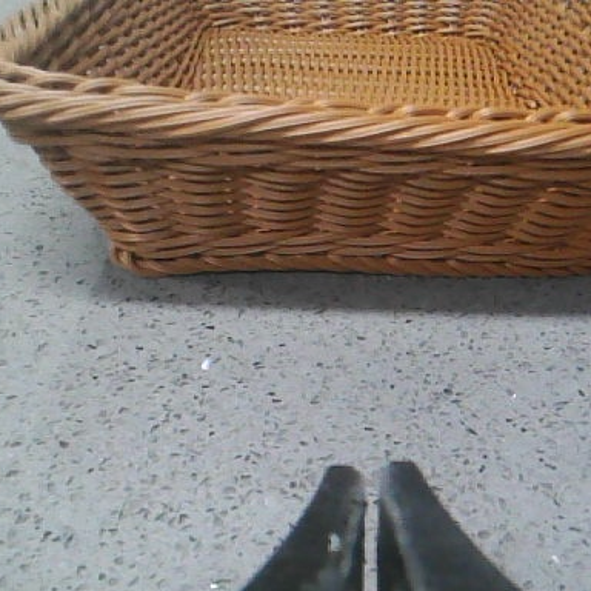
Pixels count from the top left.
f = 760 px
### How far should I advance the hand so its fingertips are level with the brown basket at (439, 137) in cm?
Around 10.3 centimetres forward.

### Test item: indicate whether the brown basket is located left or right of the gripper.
I'm going with right.

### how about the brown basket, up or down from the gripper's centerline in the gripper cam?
Up, in the camera frame.

